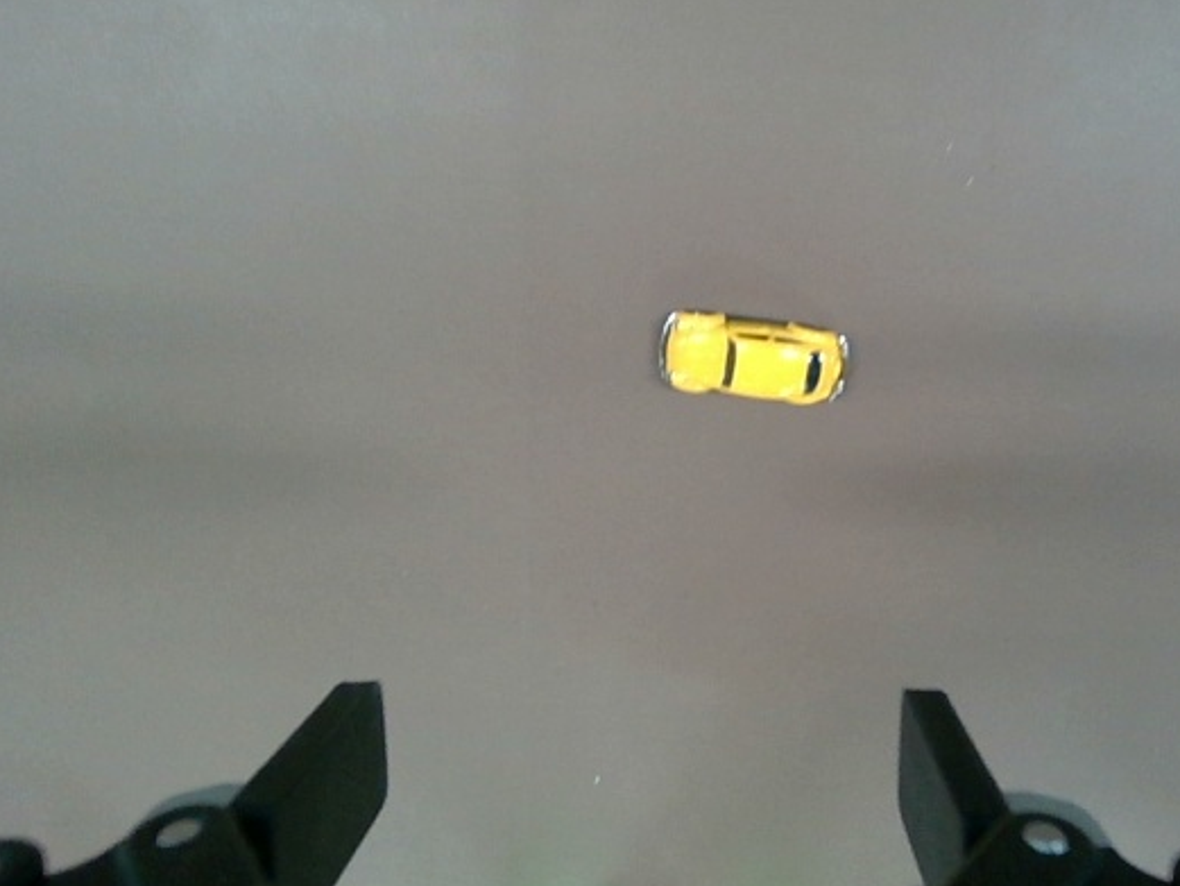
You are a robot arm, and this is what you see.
From one end to the other, the car is roughly 10.9 cm.
The real width of the car is roughly 4.4 cm.
The car lies at roughly 50.7 cm from the camera.
